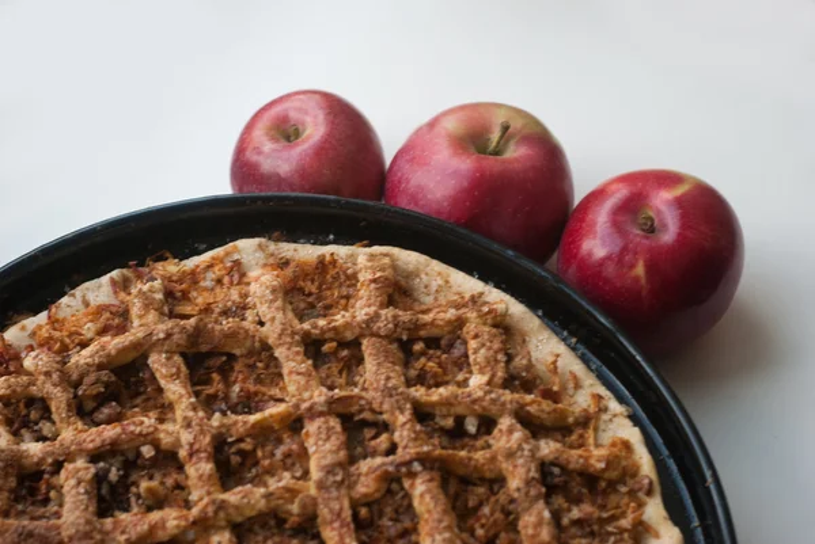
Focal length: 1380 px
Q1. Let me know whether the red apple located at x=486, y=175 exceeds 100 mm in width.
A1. No

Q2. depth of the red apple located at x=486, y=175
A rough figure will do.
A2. Approx. 558 mm

